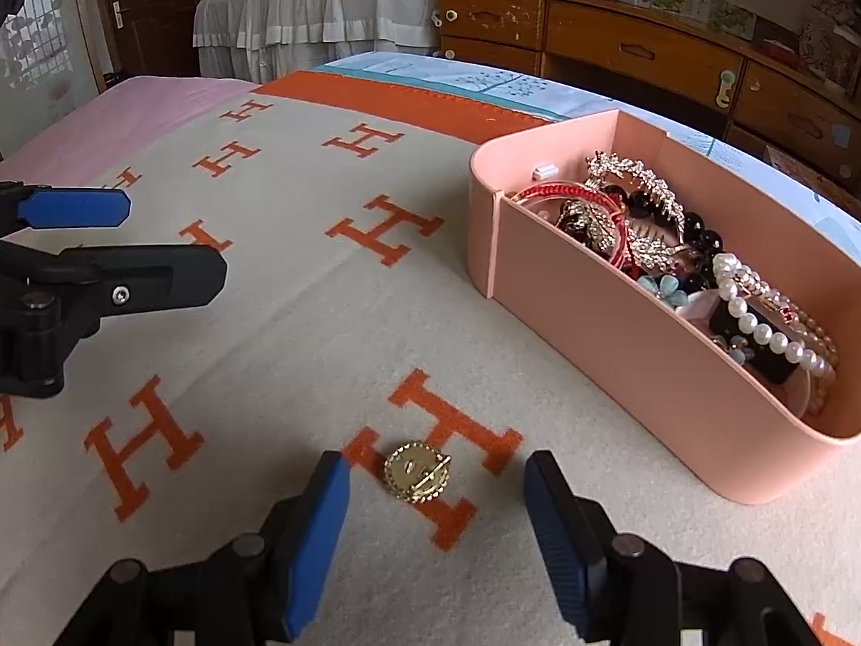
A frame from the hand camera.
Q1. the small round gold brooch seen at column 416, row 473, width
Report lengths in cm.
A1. 2.0 cm

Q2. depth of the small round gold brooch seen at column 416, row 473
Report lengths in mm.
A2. 124 mm

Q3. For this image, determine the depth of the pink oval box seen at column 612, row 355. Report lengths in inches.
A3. 5.2 in

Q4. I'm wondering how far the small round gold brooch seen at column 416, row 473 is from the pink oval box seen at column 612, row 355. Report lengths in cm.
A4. 7.2 cm

